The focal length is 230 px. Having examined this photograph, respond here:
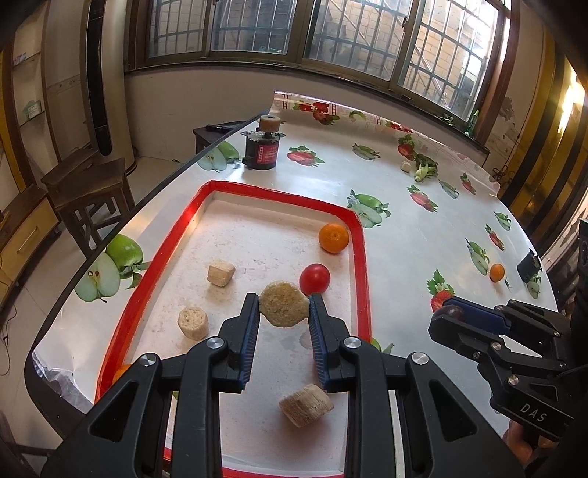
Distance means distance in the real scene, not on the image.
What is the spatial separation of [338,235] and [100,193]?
0.969 m

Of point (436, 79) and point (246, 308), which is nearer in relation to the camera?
point (246, 308)

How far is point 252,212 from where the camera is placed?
297 mm

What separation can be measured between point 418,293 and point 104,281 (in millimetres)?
368

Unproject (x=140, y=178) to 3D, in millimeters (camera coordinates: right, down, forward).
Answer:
(-1170, -518, 1546)

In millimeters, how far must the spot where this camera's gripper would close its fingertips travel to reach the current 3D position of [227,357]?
59

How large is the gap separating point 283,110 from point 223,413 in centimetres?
65.3

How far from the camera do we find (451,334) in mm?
102

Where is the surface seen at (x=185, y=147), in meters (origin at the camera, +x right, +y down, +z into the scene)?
(-0.797, -0.762, 1.621)

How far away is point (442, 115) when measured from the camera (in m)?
1.012

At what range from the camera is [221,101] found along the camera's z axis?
4.255 feet

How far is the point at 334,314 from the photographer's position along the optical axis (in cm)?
21.6

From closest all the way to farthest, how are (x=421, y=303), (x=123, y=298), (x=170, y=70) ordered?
(x=123, y=298)
(x=421, y=303)
(x=170, y=70)

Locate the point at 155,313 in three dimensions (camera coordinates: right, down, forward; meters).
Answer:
(-0.120, 0.069, 0.183)

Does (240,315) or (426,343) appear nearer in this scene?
(240,315)

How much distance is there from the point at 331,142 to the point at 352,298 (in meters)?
0.431

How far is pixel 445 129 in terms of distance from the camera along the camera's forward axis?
3.324 ft

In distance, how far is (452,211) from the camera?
0.418 m

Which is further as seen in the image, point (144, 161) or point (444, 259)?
point (144, 161)

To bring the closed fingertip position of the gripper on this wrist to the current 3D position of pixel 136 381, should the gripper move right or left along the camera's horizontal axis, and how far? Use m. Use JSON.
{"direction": "left", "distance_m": 0.051}

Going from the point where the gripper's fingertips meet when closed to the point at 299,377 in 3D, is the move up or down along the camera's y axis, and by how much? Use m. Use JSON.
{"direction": "down", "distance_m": 0.082}

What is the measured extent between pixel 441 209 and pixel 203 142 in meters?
1.129

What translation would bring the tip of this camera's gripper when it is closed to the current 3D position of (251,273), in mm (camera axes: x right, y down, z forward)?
(-33, -1, 103)

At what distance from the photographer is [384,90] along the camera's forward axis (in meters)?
1.052

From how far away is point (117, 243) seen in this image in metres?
0.205

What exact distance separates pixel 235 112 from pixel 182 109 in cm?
45.4

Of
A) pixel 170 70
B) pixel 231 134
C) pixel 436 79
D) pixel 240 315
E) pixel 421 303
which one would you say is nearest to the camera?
pixel 240 315
